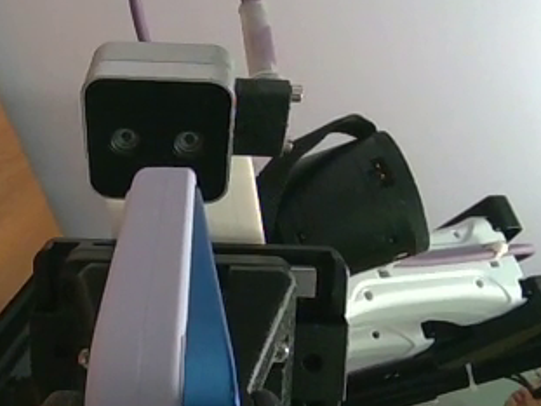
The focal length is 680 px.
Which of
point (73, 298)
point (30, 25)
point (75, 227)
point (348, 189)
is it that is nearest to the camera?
point (73, 298)

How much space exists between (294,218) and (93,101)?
0.125 meters

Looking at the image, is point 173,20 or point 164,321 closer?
point 164,321

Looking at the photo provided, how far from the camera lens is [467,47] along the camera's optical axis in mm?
762

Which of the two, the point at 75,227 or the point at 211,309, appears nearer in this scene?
the point at 211,309

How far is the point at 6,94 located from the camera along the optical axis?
759mm

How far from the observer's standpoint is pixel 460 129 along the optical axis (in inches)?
31.05

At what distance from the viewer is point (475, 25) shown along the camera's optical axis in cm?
75.3

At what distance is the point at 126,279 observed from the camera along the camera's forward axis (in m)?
0.095

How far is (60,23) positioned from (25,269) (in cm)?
28.4

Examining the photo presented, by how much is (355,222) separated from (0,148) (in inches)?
20.57

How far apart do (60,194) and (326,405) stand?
24.69 inches

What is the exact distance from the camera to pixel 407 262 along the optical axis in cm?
42.4

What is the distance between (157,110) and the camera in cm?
18.5

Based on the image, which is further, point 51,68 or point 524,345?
point 524,345

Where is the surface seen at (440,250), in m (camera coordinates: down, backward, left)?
(0.029, -0.447, -0.103)

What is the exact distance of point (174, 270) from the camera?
9.8 centimetres

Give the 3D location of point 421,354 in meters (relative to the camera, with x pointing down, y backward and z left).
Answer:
(0.112, -0.535, -0.110)

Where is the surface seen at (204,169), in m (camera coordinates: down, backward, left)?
(-0.010, -0.198, 0.020)

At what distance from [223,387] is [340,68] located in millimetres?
706

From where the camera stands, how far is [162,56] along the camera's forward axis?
18.8 centimetres

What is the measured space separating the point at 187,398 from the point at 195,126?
11.8 centimetres

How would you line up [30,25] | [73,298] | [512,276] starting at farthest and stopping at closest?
[30,25], [512,276], [73,298]
